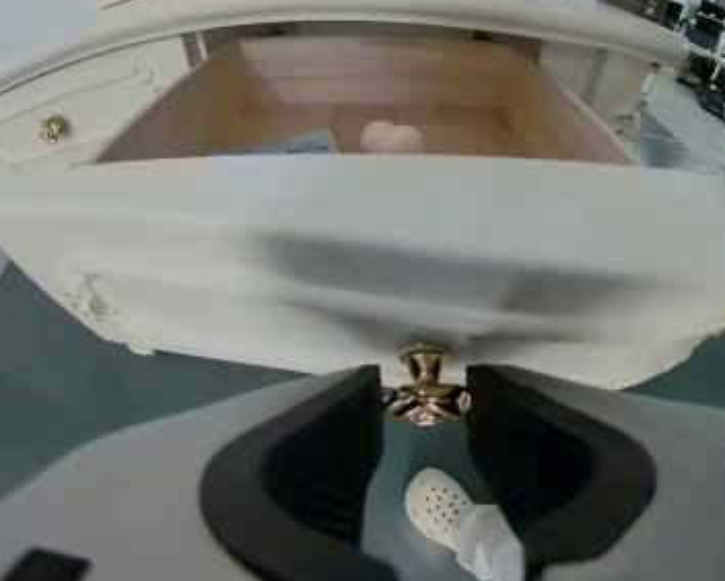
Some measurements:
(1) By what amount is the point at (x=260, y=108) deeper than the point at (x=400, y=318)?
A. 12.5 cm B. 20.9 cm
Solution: B
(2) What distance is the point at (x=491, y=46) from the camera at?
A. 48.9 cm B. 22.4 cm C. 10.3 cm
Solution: B
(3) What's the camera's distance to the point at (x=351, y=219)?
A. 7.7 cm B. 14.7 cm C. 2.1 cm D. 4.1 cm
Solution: A
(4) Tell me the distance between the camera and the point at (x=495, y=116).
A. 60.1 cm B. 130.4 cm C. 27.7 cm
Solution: C
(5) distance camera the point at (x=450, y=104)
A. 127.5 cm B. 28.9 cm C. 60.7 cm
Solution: B
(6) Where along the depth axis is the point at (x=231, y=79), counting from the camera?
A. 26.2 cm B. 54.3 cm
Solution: A
